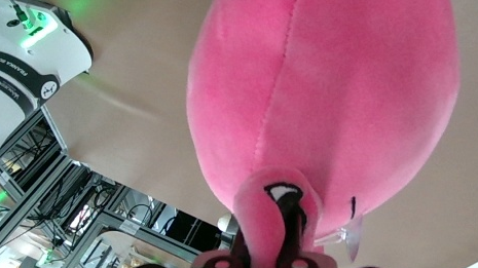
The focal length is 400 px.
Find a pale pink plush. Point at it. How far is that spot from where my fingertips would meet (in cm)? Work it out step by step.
Where the fingertips would meet: at (271, 253), depth ≈ 16.4 cm
Pale pink plush: at (326, 70), depth ≈ 14.5 cm
Forward = object depth - fingertip depth = 14.5 - 16.4 = -1.9 cm
Right of the fingertips ≈ 2.1 cm
Down from the fingertips ≈ -7.4 cm
Straight-line distance = sqrt(forward^2 + right^2 + down^2) = sqrt((-1.9)^2 + 2.1^2 + (-7.4)^2) = 7.9 cm
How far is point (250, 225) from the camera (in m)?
0.125
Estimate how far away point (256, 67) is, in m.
0.150
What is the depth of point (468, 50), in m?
0.517
